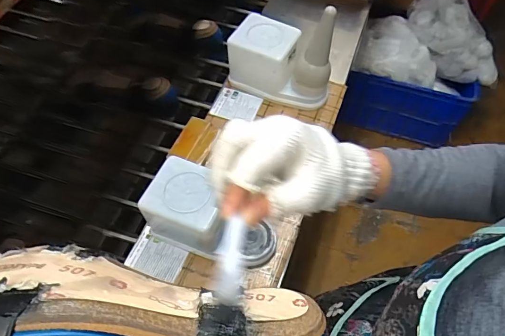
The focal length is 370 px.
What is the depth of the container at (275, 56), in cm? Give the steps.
Edge pixels: (227, 56), (329, 56)
Real size ≈ 18.7 cm
Size in the image = 329 - 227 = 102 px
Distance = focal length · real size / size in the image = 370 · 18.7 / 102 = 67.8 cm
